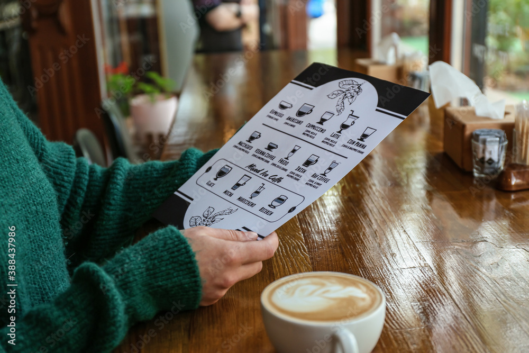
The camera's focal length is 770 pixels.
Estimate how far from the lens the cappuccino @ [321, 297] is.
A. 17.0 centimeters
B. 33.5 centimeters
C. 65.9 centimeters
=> C.
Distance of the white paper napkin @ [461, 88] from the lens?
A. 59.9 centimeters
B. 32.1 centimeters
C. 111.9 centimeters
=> C.
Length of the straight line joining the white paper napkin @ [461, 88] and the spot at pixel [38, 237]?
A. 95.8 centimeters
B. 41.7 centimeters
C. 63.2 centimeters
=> C.
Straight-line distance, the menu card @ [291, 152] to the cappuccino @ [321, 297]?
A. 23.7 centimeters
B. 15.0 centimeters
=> A.
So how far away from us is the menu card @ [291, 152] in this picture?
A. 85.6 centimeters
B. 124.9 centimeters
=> A.
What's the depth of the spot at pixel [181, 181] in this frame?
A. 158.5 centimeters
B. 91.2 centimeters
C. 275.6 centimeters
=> B.
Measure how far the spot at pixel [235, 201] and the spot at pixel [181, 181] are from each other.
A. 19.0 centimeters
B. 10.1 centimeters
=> B.
